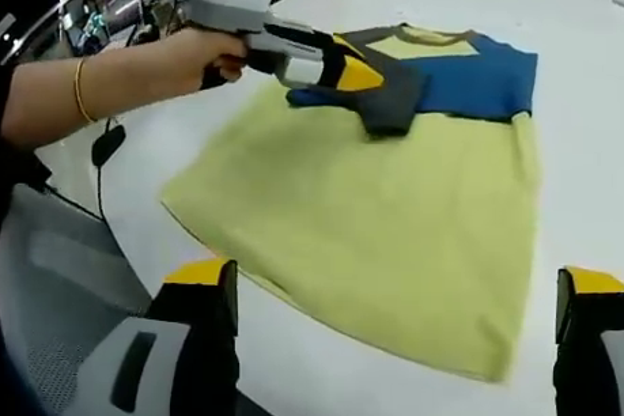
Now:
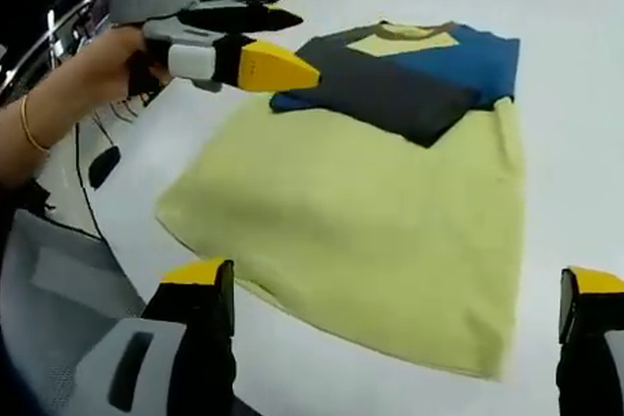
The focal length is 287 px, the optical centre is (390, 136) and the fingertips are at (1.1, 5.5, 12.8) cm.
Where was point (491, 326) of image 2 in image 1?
[498, 331]
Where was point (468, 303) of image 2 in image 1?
[476, 309]
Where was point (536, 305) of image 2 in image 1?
[541, 313]
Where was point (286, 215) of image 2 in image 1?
[298, 209]
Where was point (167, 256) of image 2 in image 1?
[171, 242]
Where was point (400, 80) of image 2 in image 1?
[419, 85]
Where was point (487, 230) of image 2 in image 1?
[499, 240]
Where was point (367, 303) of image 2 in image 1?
[377, 303]
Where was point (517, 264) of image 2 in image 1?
[527, 275]
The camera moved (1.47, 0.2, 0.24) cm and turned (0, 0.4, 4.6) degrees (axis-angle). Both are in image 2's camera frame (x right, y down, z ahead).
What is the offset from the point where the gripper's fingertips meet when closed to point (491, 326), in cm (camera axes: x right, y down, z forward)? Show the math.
Match in image 1: (498, 331)
Lens distortion: too large to triangulate
Depth by eye ≈ 13.3 cm
Right of the camera ≈ 5.9 cm
Down from the camera ≈ 11.1 cm
Offset = (right, down, depth) - fingertips = (5.9, 11.1, 13.3) - (1.1, 5.5, 12.8) = (4.8, 5.6, 0.5) cm
Would the fingertips close on that exact spot? no
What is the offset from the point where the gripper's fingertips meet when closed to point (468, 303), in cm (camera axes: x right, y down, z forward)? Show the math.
Match in image 1: (476, 309)
Lens distortion: too large to triangulate
Depth by eye ≈ 14.8 cm
Right of the camera ≈ 4.7 cm
Down from the camera ≈ 10.2 cm
Offset = (right, down, depth) - fingertips = (4.7, 10.2, 14.8) - (1.1, 5.5, 12.8) = (3.6, 4.7, 2.0) cm
Would the fingertips close on that exact spot? no
